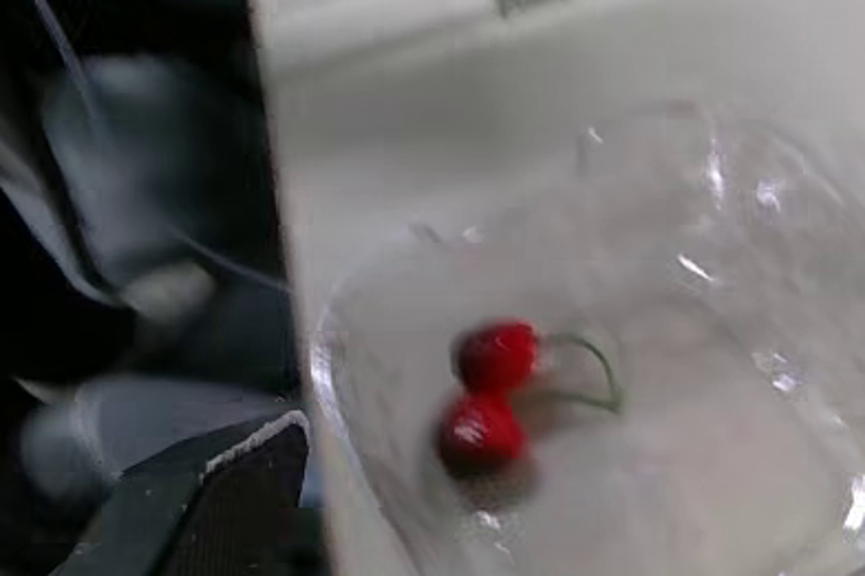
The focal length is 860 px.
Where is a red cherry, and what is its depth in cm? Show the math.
Position in the image: (477, 433)
Opposite edges: (439, 456), (512, 415)
Span in the image = √((512 - 439)² + (456 - 415)²) = 84 px
True span ≈ 2.9 cm
Distance from the camera = focal length × true span / span in the image = 860 × 2.9 / 84 = 29.7 cm
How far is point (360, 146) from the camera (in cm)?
38.4
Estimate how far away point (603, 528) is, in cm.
28.9
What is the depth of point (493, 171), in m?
0.364
